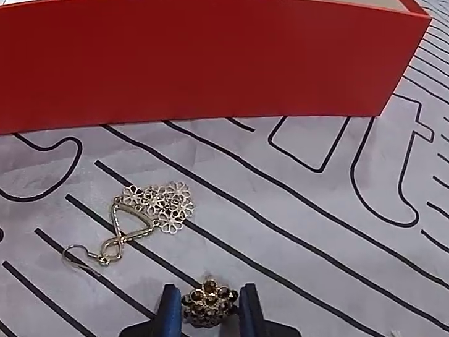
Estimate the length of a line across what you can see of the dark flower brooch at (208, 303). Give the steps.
True span ≈ 1.5 cm
Opposite edges: (196, 287), (222, 321)
Span in the image = √((222 - 196)² + (321 - 287)²) = 43 px
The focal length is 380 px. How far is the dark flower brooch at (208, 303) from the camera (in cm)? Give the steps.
Distance from the camera = focal length × true span / span in the image = 380 × 1.5 / 43 = 13.3 cm
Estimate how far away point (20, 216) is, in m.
0.14
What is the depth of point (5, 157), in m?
0.15
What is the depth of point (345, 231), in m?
0.15
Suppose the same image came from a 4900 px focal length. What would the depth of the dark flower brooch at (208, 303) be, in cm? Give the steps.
Distance from the camera = focal length × true span / span in the image = 4900 × 1.5 / 43 = 170.9 cm
